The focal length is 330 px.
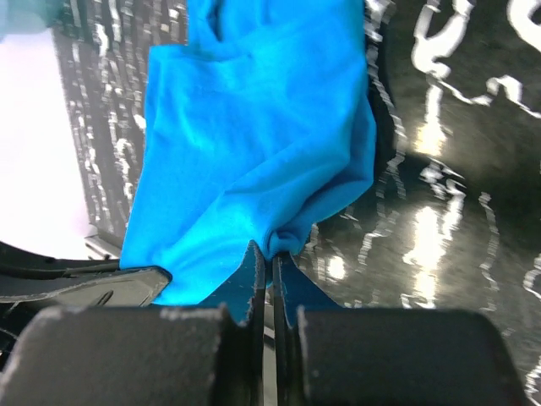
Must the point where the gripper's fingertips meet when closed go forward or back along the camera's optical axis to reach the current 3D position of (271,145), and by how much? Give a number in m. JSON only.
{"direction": "forward", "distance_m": 0.051}

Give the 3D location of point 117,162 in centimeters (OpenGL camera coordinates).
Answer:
(-23.3, 6.5, -48.9)

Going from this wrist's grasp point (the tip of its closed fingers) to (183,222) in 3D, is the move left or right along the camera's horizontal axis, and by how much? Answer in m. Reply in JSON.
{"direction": "left", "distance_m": 0.053}

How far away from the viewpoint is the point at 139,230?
20.9 cm

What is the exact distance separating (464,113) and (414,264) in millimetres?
83

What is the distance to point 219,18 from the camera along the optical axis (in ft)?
0.83

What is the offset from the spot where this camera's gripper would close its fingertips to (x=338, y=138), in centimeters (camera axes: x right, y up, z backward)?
(3.5, 5.4, -2.1)

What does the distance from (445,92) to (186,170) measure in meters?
0.16

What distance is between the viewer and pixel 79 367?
0.03 meters

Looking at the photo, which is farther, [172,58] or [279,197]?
[172,58]

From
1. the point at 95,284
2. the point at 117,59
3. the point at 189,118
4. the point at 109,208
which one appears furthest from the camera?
the point at 109,208

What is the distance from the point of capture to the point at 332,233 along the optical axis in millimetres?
224

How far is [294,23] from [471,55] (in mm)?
102

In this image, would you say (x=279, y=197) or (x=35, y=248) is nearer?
(x=279, y=197)

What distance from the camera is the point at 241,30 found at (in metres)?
0.24

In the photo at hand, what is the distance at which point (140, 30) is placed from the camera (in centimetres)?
35.7

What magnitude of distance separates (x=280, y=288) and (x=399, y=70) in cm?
13.7

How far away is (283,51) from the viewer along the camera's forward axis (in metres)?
0.20

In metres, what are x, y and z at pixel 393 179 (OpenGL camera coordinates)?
(0.067, 0.015, -0.184)

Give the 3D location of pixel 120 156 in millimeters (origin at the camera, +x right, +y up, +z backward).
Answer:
(-222, 72, -476)

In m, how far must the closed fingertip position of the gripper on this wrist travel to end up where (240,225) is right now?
0.02

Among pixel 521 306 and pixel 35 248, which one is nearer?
pixel 521 306

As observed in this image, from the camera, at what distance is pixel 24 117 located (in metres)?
0.62

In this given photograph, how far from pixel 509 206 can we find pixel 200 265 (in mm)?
155

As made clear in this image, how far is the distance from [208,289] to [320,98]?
0.12 meters

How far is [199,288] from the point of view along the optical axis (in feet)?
0.63

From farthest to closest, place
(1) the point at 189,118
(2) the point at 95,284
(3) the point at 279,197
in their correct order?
(1) the point at 189,118 > (2) the point at 95,284 > (3) the point at 279,197
